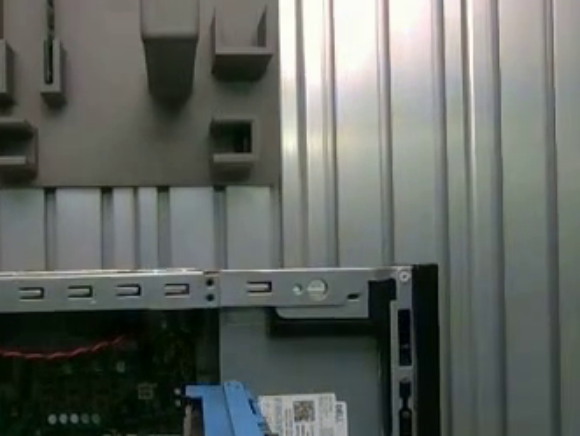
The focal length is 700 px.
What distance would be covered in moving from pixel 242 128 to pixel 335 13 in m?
0.121

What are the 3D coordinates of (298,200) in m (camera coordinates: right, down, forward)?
(0.005, -0.012, 0.501)

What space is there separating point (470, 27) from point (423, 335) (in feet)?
0.935

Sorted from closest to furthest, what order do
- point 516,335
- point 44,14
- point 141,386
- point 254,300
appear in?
point 254,300, point 141,386, point 44,14, point 516,335

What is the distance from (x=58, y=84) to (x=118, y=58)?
49mm

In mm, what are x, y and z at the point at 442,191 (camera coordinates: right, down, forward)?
(107, -18, 517)

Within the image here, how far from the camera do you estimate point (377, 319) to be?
0.332 meters

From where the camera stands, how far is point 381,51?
519 millimetres

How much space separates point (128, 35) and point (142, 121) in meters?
0.060

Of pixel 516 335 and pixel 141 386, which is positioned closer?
pixel 141 386

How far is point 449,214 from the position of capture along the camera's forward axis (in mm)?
516

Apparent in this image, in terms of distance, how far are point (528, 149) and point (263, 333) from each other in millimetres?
289

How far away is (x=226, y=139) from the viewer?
1.546 feet

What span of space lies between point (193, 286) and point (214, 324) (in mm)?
31

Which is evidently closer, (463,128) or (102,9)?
(102,9)

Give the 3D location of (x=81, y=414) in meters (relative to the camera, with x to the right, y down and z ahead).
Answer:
(-0.140, 0.132, 0.443)

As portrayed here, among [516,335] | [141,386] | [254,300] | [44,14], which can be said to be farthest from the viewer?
[516,335]

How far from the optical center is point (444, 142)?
0.520 meters

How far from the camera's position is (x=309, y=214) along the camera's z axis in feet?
1.638

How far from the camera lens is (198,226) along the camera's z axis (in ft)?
1.593

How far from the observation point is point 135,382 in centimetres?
45.1

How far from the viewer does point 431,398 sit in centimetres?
32.7
